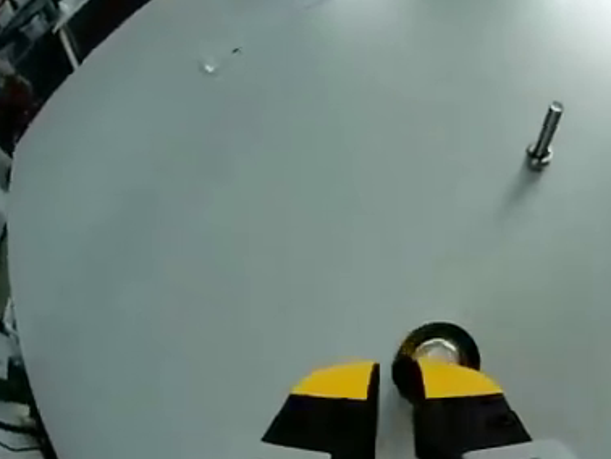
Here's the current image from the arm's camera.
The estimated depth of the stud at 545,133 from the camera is seven inches.
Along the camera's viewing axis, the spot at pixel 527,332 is six inches out.
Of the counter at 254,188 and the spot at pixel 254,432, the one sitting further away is the counter at 254,188.
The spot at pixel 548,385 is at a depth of six inches.
